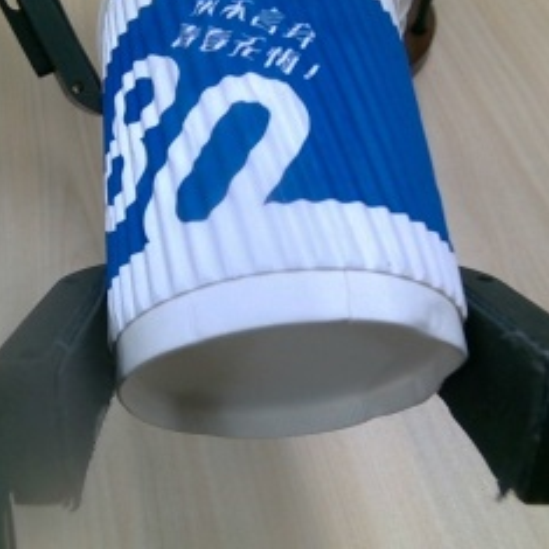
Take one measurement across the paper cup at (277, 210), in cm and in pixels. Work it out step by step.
True size: about 4.9 cm
Opposite edges: (108, 215), (440, 206)
Size in pixels = sqrt((440 - 108)^2 + (215 - 206)^2) = 332 px
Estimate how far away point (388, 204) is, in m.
0.068
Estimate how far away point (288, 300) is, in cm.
6.2
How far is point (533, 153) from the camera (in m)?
0.245
